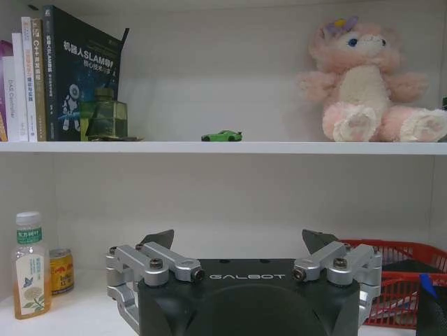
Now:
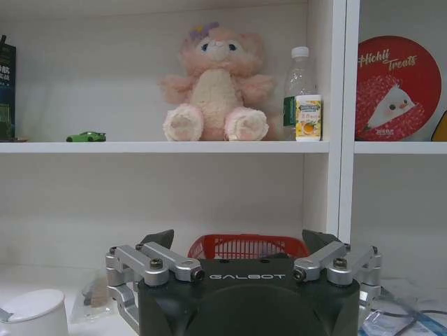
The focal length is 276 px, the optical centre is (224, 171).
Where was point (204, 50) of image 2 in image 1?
[351, 46]
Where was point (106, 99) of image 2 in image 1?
[219, 97]
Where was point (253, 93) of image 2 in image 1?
[407, 92]
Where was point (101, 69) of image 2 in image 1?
[215, 65]
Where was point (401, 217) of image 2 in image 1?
out of view
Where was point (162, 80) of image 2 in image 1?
[306, 76]
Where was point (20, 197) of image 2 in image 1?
[118, 199]
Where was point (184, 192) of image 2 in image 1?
[301, 195]
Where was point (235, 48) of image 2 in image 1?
[385, 43]
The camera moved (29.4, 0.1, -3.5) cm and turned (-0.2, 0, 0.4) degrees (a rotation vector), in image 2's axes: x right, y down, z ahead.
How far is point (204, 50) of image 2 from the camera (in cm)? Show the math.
Same point in image 1: (351, 46)
Lens distortion: small
Corrected for the turn = (351, 46) rotated by (0.2, 0, -0.4) degrees = (350, 44)
Parallax in x = 350 − 204 = 146 px
Pixels from centre = 350 − 224 = 126 px
Depth = (focal length × move right − pixels from centre × move ahead) / parallax = (276 × 29.4 − 126 × (-3.5)) / 146 = (8114.4 − (-441)) / 146 = 8555.4 / 146 = 58.6 cm
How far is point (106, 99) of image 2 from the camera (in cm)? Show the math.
Same point in image 1: (219, 97)
Lens distortion: small
Corrected for the turn = (219, 97) rotated by (0.2, 0, -0.4) degrees = (218, 96)
Parallax in x = 218 − 106 = 112 px
Pixels from centre = 218 − 224 = -6 px
Depth = (focal length × move right − pixels from centre × move ahead) / parallax = (276 × 29.4 − (-6) × (-3.5)) / 112 = (8114.4 − 21) / 112 = 8093.4 / 112 = 72.3 cm
